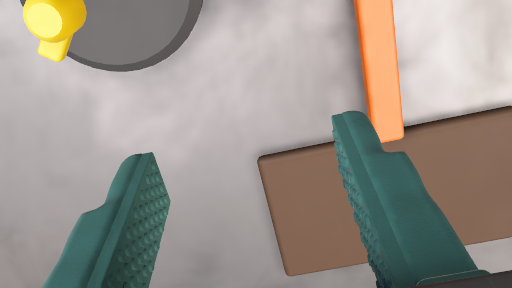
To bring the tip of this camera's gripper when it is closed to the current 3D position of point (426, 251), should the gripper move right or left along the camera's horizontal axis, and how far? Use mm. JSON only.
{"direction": "right", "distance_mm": 33}

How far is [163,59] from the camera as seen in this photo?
0.856 ft

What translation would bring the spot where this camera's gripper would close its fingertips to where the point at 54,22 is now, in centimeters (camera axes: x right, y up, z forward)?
(-6.8, 4.8, 1.4)

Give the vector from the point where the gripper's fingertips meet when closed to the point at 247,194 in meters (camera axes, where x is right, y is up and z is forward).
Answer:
(-0.003, -0.028, 0.162)

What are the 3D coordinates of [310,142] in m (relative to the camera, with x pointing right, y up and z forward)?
(0.034, 0.001, 0.298)

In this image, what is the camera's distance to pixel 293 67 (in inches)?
10.83

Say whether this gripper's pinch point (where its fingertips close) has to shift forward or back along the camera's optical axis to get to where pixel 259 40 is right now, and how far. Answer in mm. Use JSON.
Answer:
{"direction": "forward", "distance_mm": 115}

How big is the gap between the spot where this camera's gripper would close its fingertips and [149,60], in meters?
0.128

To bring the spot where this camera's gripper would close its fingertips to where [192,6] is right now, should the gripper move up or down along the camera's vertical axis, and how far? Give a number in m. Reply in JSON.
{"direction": "up", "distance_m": 0.076}

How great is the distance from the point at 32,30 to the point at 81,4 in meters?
0.021

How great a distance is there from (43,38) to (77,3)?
0.018 m

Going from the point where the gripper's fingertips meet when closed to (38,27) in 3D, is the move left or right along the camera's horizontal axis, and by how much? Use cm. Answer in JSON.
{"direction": "left", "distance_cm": 7.4}

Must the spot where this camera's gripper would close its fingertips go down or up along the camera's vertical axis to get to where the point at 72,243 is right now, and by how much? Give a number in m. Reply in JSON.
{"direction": "down", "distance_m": 0.018}

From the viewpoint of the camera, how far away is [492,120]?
0.284 metres

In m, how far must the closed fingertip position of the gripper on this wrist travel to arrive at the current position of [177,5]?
0.123

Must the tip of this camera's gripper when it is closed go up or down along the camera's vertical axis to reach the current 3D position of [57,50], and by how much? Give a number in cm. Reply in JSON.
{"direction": "up", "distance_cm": 4.2}

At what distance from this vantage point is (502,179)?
0.303m

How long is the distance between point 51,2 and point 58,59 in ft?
0.105

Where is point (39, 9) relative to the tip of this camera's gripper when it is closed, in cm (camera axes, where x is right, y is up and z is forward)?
(-7.2, 5.2, 1.2)

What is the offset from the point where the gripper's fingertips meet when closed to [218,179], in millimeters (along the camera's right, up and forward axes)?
(-22, -18, 157)
